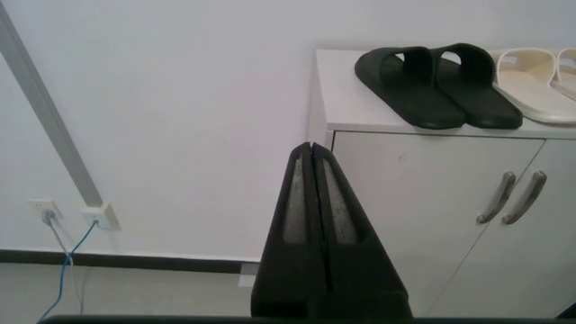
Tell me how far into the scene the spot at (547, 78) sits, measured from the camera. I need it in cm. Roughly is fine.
around 34 cm
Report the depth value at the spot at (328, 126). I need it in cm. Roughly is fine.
around 27 cm
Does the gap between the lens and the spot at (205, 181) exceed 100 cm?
no
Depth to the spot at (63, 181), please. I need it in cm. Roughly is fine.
around 63 cm
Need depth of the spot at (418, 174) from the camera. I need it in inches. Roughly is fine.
around 12 in
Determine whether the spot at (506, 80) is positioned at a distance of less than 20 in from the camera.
yes
